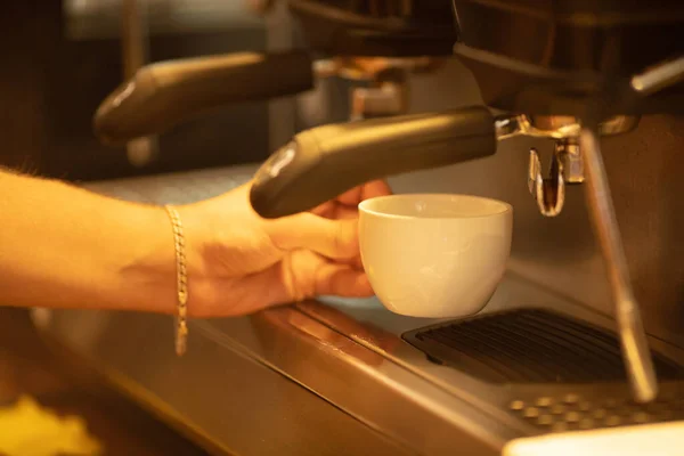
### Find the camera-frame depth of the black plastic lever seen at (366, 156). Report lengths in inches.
about 30.5 inches

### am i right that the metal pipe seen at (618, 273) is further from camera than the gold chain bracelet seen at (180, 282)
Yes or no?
no

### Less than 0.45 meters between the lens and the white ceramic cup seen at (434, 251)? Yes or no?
no

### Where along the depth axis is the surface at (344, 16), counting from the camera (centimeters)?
about 96.0 centimeters

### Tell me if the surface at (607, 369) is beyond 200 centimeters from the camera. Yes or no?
no

